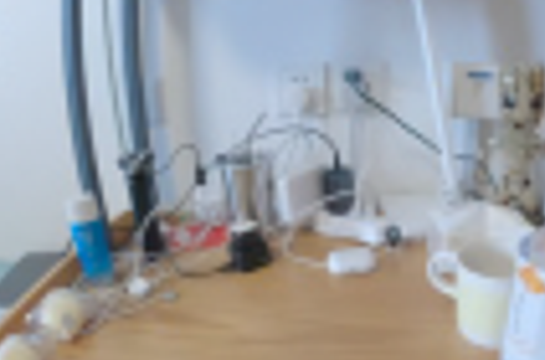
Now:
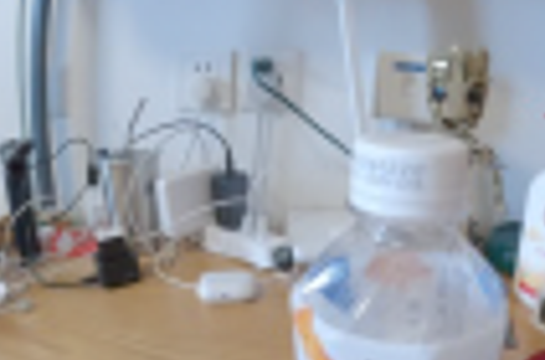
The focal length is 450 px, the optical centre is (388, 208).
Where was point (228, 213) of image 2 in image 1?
[342, 202]
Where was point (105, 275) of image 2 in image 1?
[242, 262]
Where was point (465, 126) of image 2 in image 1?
[529, 125]
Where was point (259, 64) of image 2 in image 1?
[349, 74]
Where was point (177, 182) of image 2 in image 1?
[294, 180]
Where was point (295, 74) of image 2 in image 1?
[381, 82]
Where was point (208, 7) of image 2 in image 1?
[299, 27]
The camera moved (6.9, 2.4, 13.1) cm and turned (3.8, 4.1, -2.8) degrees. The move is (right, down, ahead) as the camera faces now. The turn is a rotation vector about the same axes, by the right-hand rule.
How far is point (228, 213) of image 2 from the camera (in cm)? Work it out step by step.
Same point in image 1: (342, 202)
Lens distortion: too large to triangulate
Depth by eye ≈ 50.7 cm
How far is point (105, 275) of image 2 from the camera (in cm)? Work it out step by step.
Same point in image 1: (242, 262)
Lens distortion: too large to triangulate
Depth by eye ≈ 39.9 cm
